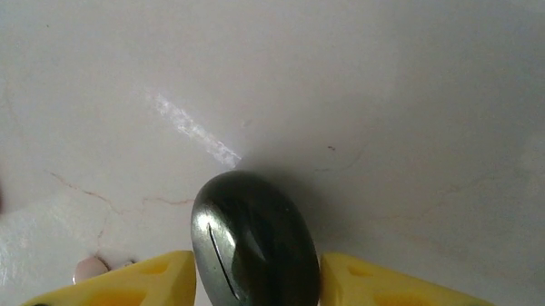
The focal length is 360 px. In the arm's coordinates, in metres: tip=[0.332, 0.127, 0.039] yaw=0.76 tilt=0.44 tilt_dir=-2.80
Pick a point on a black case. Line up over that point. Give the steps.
Black case: pixel (254, 231)
Spot straight below the gripper: (257, 267)
Offset right in the image ≈ 0.000 m
Offset up in the image ≈ 0.013 m
Image right, in the arm's axes = (cos(yaw), sin(yaw)) = (cos(0.76), sin(0.76)) = (0.725, 0.689)
Image up, in the arm's axes = (-sin(yaw), cos(yaw)) = (-0.689, 0.725)
Move = offset right × image right + offset up × image up = 0.000 × (0.725, 0.689) + 0.013 × (-0.689, 0.725) = (-0.009, 0.009) m
Target = tip + move = (0.332, 0.127) + (-0.009, 0.009) = (0.323, 0.136) m
Length of the move = √((-0.009)² + 0.009²) = 0.013 m
Lined up before the move (within 0.02 m)? 0.013 < 0.02, so yes
